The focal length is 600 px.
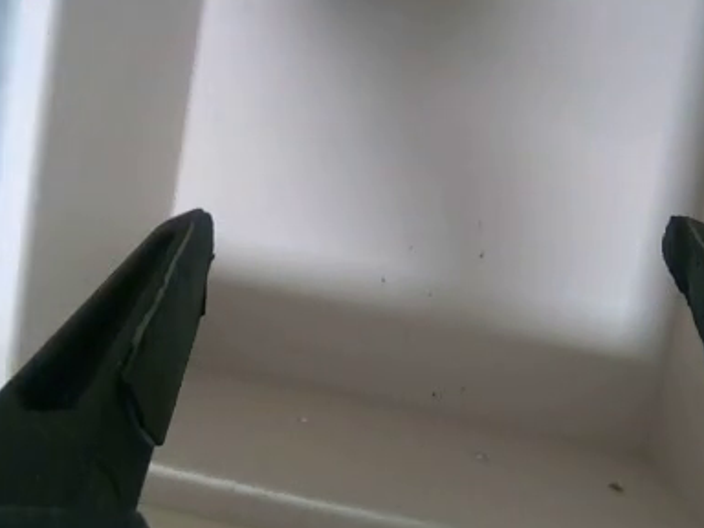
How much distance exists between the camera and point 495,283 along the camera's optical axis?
1.210 feet

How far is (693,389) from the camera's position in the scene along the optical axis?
29.7cm

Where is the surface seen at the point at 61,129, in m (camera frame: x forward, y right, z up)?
(0.263, -0.123, 0.057)

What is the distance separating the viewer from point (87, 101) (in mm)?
279

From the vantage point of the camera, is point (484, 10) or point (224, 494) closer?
point (224, 494)

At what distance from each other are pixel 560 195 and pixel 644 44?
0.097 m

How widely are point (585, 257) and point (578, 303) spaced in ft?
0.094

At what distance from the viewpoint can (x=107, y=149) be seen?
304 mm

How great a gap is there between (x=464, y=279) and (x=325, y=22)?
0.177 m

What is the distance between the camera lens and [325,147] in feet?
1.228

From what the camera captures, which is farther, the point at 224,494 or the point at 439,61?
the point at 439,61

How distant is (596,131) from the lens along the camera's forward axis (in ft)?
1.129

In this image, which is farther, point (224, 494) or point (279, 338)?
point (279, 338)

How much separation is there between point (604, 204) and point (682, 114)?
2.67 inches

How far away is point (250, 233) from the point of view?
1.283 ft

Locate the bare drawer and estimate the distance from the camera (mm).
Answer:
(439,136), 362 mm

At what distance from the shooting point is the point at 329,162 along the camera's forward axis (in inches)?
14.78

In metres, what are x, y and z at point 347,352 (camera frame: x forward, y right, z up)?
(0.387, -0.002, -0.056)
